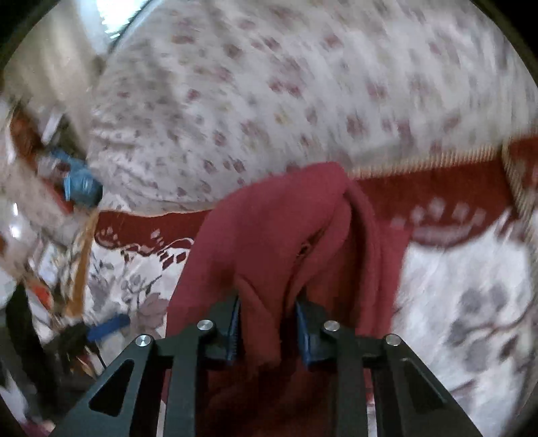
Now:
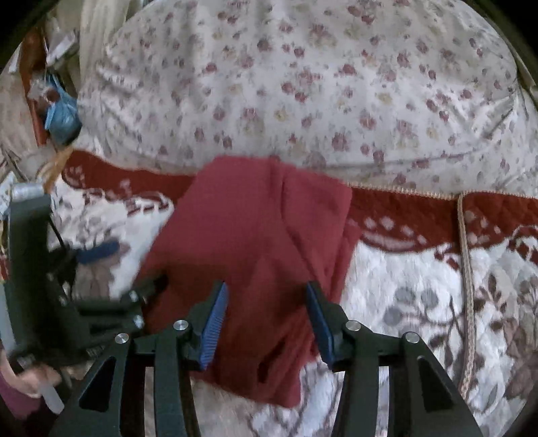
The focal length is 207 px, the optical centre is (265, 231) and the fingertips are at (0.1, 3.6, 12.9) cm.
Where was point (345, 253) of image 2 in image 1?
[392, 265]
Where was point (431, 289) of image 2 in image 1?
[500, 282]
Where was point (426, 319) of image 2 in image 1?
[495, 324]
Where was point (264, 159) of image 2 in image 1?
[282, 172]
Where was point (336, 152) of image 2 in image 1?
[356, 139]
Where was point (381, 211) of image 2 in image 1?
[426, 196]
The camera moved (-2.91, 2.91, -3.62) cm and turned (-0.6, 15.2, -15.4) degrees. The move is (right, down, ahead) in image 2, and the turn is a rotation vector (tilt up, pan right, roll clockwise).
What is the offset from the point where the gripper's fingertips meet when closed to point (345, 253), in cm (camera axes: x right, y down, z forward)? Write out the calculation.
In image 1: (392, 265)
Lens distortion: too large to triangulate
Estimated depth ≈ 18.8 cm
Right of the camera ≈ 7.7 cm
Down from the camera ≈ 2.1 cm
Offset = (right, down, depth) − fingertips = (7.7, 2.1, 18.8) − (0.1, 3.6, 12.9) = (7.6, -1.5, 5.9) cm
Would the fingertips close on that exact spot? no
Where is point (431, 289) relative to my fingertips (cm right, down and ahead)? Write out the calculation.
In image 1: (500, 282)
Lens distortion: too large to triangulate
Estimated depth ≈ 17.3 cm
Right of the camera ≈ 18.9 cm
Down from the camera ≈ 6.6 cm
Offset = (right, down, depth) − fingertips = (18.9, 6.6, 17.3) − (0.1, 3.6, 12.9) = (18.8, 3.0, 4.4) cm
Would the fingertips close on that exact spot? no
